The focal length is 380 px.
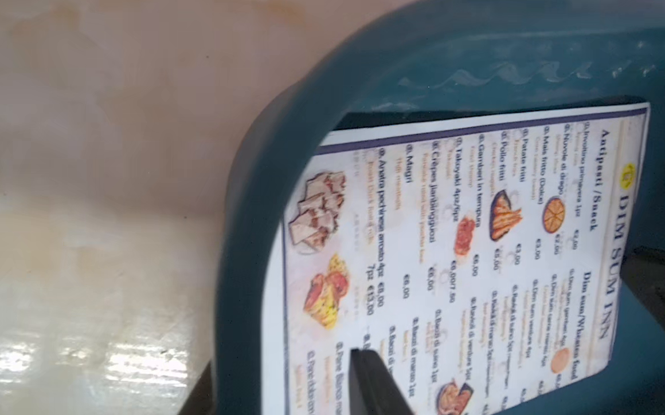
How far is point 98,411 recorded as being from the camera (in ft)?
0.421

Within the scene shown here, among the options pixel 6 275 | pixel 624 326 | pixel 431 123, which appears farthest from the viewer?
pixel 624 326

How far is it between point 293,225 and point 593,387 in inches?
7.90

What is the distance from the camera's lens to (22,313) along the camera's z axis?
10.9 centimetres

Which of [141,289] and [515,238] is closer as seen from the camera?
[141,289]

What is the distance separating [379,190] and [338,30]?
0.056 meters

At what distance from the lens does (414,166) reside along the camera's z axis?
0.149 meters

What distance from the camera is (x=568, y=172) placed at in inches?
7.32

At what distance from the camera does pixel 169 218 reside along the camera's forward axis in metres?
0.121

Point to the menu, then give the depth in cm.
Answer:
[482,257], 17.7 cm

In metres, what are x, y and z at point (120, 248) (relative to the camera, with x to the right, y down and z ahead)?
(-0.067, 0.012, 0.116)

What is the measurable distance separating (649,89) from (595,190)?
0.051 metres

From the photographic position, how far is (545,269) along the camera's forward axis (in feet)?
0.646

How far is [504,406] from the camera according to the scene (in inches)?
8.21

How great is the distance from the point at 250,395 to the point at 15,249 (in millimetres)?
84

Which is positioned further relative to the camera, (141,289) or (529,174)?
(529,174)

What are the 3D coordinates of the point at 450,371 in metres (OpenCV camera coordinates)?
(0.051, 0.066, 0.186)

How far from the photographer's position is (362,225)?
0.147 m
